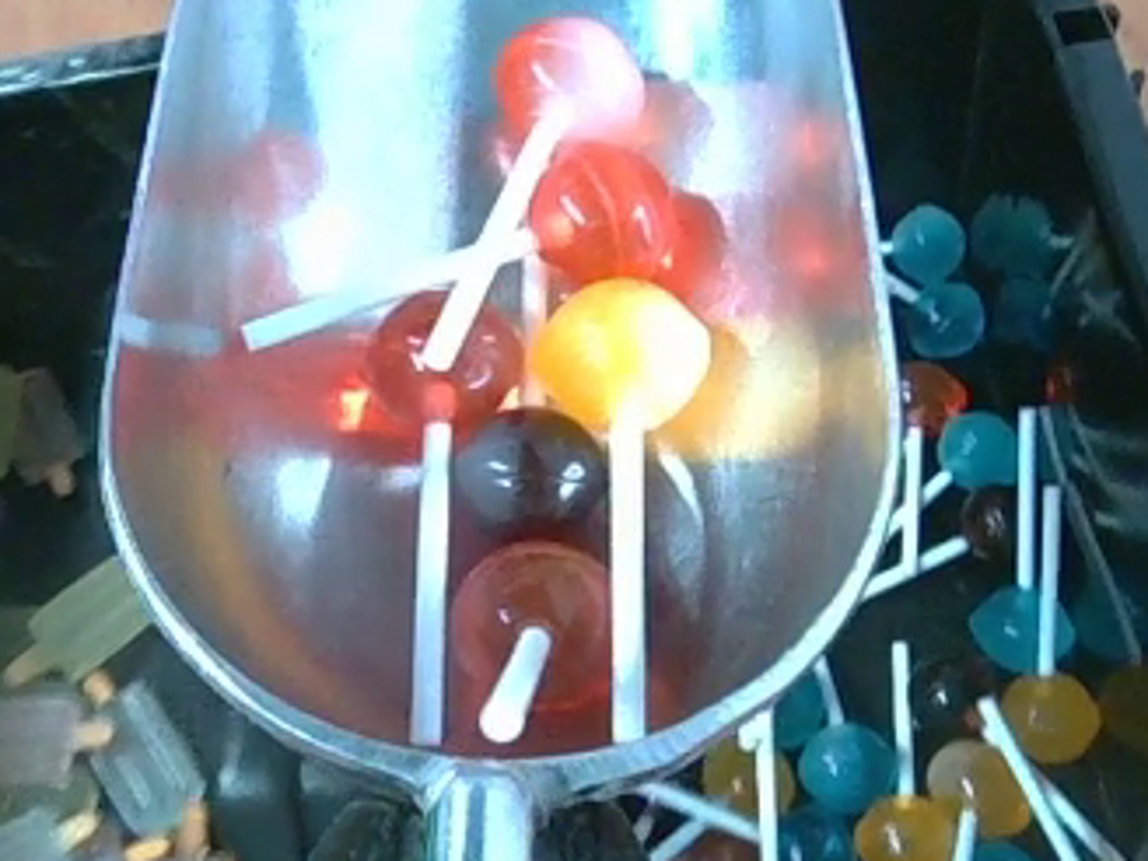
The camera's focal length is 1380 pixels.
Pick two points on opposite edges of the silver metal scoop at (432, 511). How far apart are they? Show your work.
Physical span ≈ 5.5 cm
Endpoints: (106, 511), (887, 511)
Apparent span = 887 - 106 = 781 px
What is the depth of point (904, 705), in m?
0.224
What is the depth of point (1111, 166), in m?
0.190
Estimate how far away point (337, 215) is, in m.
0.134
